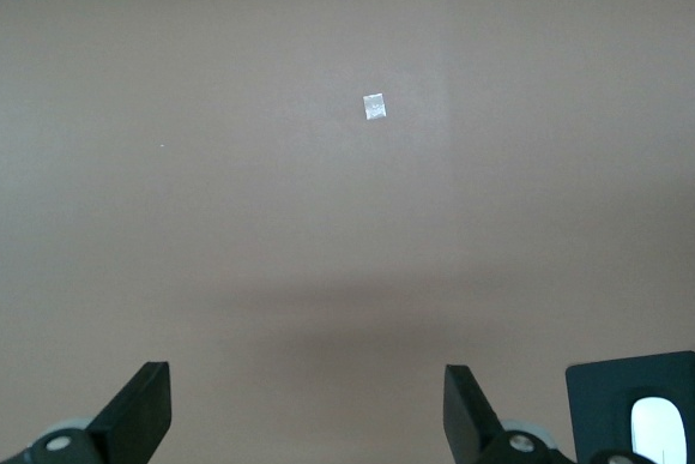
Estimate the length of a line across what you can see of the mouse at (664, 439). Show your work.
Real size ≈ 6.3 cm
Endpoints: (631, 441), (685, 438)
Size in the image = √((685 - 631)² + (441 - 438)²) = 54 px
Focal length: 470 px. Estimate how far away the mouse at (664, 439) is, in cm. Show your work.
Distance from the camera = focal length · real size / size in the image = 470 · 6.3 / 54 = 54.8 cm
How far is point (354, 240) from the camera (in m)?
0.591
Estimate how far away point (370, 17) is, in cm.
57.6
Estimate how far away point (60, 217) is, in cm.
61.5
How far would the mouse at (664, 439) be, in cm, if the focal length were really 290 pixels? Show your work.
Distance from the camera = focal length · real size / size in the image = 290 · 6.3 / 54 = 33.8 cm
